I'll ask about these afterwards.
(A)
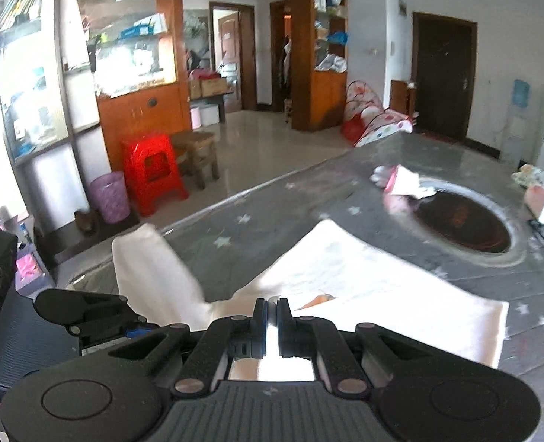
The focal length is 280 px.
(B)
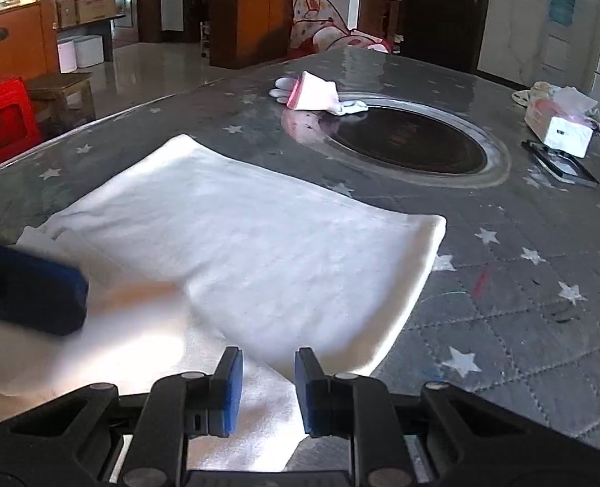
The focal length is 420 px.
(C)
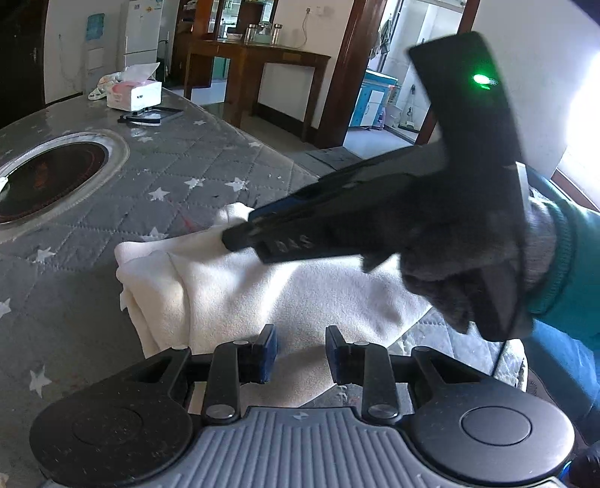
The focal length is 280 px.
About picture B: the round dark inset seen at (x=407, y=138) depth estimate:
0.5 metres
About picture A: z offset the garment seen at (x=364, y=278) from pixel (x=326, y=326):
0.2 metres
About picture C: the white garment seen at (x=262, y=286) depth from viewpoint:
0.2 metres
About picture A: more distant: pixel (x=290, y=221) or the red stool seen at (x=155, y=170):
the red stool seen at (x=155, y=170)
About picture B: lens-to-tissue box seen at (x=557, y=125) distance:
0.6 metres
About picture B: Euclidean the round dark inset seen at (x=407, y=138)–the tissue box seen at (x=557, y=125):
0.3 metres
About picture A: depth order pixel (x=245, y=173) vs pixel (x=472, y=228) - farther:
pixel (x=245, y=173)
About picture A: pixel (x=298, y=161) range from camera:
2.6 metres
